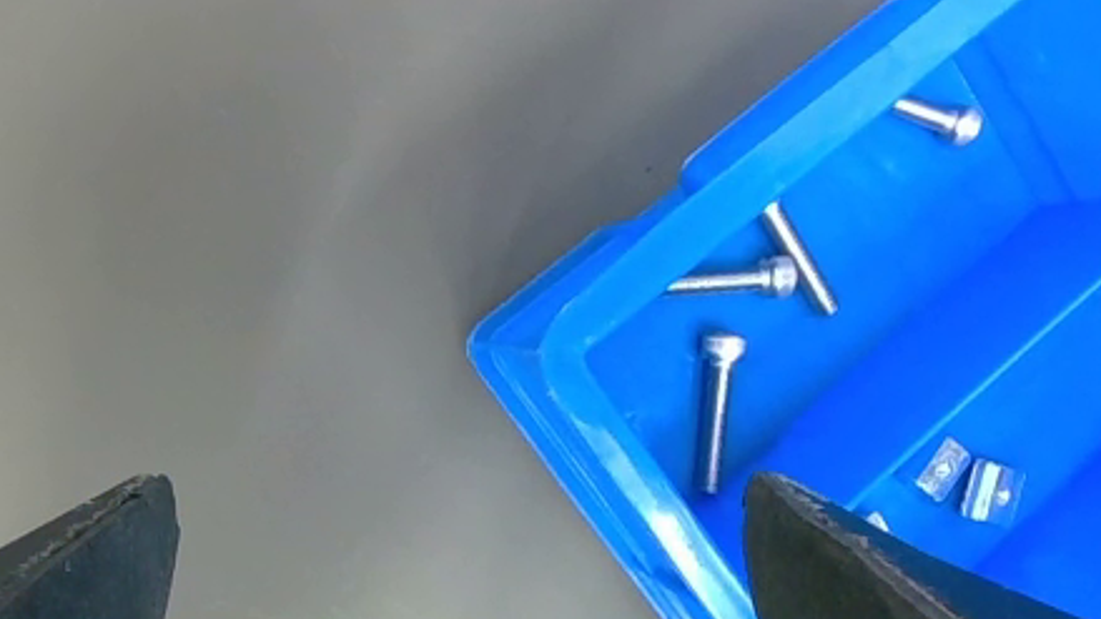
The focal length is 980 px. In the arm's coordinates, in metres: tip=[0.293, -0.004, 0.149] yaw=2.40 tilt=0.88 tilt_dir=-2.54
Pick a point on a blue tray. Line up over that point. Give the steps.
Blue tray: at (1034, 276)
Spot straight below the gripper: (340, 432)
Gap right in the image ≈ 0.195 m
Gap up in the image ≈ 0.043 m
Image right, in the arm's axes = (cos(yaw), sin(yaw)) = (cos(2.40), sin(2.40)) = (-0.737, 0.675)
Image up, in the arm's axes = (-sin(yaw), cos(yaw)) = (-0.675, -0.737)
Move = gap right × image right + gap up × image up = 0.195 × (-0.737, 0.675) + 0.043 × (-0.675, -0.737) = (-0.173, 0.100) m
Target = tip + move = (0.293, -0.004) + (-0.173, 0.100) = (0.120, 0.096) m
Distance to move = √((-0.173)² + 0.100²) = 0.200 m
Lined up to begin with (within 0.02 m)? 0.200 ≥ 0.02, so no
